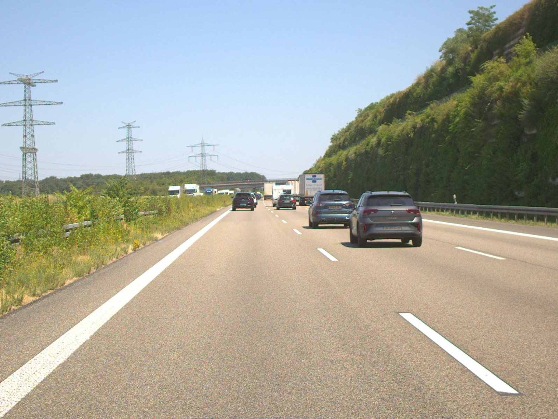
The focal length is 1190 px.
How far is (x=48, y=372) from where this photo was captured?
10.1 m

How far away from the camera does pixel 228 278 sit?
68.2ft

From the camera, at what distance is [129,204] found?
40.0 metres

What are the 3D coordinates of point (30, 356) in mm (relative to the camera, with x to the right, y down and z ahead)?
(-2307, 1350, 11055)

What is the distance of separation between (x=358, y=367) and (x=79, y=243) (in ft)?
57.7

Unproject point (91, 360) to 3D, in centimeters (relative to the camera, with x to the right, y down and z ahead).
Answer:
(-170, 136, 1082)

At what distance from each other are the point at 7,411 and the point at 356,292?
33.8 ft

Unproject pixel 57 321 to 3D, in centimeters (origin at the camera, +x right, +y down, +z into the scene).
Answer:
(-261, 131, 1406)

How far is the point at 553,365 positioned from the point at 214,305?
6.44 m

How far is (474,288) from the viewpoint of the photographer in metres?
18.8

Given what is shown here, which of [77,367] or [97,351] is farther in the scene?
[97,351]

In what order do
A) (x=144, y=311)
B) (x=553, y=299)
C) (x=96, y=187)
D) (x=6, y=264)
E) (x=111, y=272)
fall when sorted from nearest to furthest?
(x=144, y=311) < (x=553, y=299) < (x=6, y=264) < (x=111, y=272) < (x=96, y=187)

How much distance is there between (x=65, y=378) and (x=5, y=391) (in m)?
0.72

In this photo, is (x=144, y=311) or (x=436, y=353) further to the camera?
(x=144, y=311)

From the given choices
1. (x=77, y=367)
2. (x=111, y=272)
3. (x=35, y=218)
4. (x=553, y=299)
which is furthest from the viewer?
(x=35, y=218)

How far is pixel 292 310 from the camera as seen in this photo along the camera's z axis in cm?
1548

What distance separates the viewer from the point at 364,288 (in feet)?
62.2

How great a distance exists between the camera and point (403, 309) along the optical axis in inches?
608

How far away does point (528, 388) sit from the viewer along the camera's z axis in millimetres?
9316

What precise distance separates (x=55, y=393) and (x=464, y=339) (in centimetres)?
505

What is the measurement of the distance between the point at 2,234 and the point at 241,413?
40.8 feet

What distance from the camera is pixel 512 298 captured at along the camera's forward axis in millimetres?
17101
